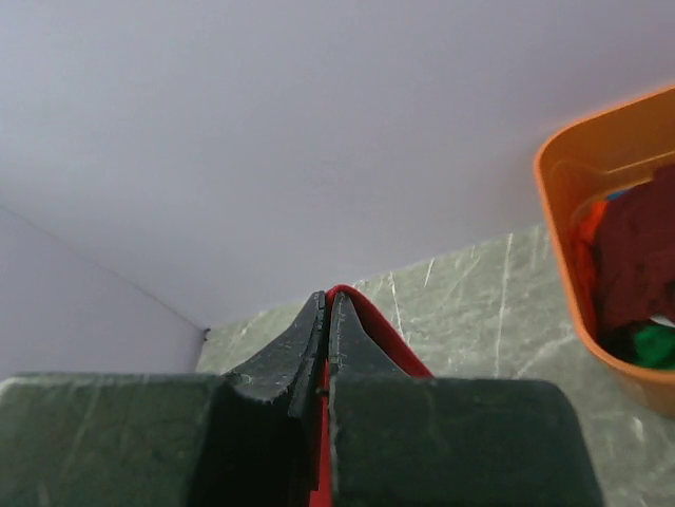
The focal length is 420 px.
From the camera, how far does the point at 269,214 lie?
2.507 feet

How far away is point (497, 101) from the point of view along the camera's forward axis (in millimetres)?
555

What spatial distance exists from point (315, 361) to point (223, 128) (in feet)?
1.995

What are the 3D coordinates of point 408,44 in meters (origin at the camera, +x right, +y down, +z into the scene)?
(0.077, -0.255, 0.510)

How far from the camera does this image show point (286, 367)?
0.083 metres

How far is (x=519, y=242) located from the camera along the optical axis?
713 mm

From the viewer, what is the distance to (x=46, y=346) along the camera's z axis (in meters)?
0.804

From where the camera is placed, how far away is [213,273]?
3.020 feet

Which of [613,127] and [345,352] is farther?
[613,127]

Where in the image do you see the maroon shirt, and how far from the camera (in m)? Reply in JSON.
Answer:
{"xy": [634, 248], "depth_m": 0.464}

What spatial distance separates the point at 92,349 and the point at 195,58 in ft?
2.169

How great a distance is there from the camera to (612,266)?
480mm

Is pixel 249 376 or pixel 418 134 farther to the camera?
pixel 418 134

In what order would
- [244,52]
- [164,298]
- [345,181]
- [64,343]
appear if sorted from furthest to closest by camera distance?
[164,298]
[64,343]
[345,181]
[244,52]

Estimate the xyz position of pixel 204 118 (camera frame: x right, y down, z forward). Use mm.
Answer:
(-213, -198, 620)

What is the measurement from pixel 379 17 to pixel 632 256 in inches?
15.75

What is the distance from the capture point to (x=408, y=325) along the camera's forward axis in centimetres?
73.8

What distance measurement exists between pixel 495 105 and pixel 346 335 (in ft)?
1.791
